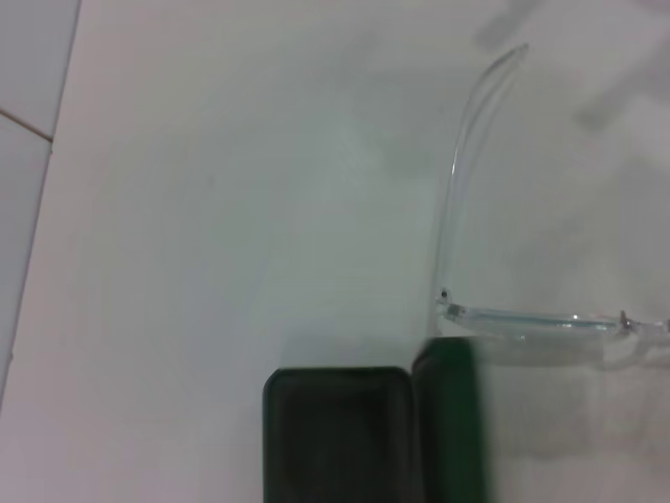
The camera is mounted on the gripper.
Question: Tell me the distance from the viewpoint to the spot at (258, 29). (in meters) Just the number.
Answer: 0.387

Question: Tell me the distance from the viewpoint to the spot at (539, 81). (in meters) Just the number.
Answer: 0.304

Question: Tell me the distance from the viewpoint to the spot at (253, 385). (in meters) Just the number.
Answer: 0.318

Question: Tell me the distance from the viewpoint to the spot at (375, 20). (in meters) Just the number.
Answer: 0.354

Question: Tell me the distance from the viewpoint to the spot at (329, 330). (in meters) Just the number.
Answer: 0.311

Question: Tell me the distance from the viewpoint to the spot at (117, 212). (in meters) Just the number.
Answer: 0.389

